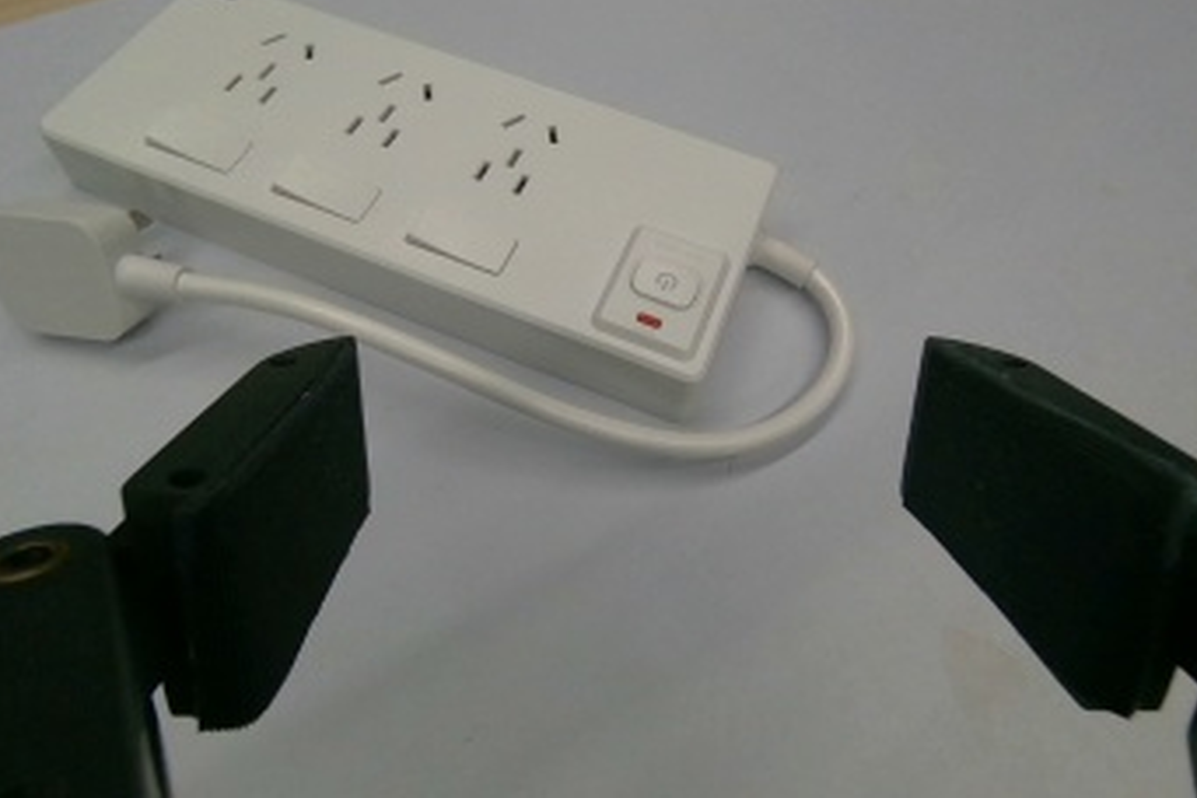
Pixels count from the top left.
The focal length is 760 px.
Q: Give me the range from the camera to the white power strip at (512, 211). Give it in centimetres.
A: Around 22.4 centimetres.
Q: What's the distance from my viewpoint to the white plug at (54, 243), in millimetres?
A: Around 198 millimetres.
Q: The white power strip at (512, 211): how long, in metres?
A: Around 0.213 metres.
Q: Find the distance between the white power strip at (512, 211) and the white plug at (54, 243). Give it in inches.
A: Around 4.8 inches.
